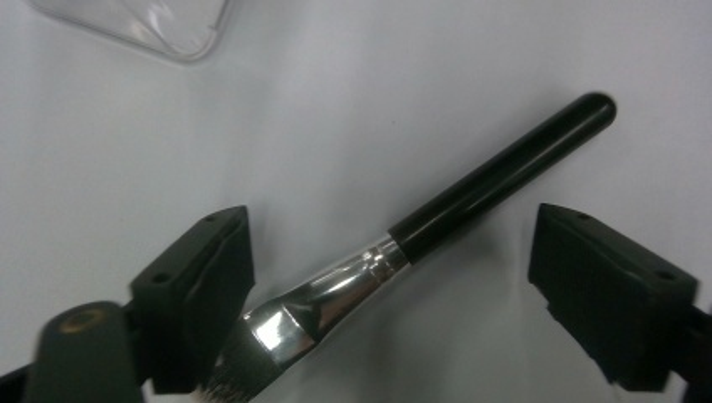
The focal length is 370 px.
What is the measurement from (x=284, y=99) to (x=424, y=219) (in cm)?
5.4

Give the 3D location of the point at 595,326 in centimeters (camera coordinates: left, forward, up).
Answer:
(-4.6, 7.0, -2.4)

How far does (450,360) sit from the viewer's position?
10.6cm

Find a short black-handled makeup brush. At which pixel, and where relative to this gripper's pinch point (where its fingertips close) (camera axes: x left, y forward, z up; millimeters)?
(469,197), offset (-22, -13, 9)

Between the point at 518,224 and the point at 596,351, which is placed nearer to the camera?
the point at 596,351

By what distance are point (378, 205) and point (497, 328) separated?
0.05 metres

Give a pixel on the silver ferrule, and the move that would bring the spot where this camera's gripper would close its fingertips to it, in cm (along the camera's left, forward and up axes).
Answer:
[336,291], offset (1.5, -1.4, -1.7)

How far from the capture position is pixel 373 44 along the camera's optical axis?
0.11 meters

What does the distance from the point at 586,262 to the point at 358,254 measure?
56 millimetres

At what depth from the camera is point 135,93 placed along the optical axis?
109 mm

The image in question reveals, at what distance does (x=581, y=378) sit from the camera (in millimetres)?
106

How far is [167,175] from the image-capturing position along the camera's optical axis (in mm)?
107

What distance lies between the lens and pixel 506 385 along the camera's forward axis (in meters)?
0.10

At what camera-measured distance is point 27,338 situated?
0.10 m

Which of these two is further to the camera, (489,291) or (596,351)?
(489,291)

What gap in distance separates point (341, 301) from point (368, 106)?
57 millimetres

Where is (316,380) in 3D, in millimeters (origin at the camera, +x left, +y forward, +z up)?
(12, 104, -51)

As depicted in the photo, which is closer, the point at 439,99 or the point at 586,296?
the point at 586,296

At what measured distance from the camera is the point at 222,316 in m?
0.07
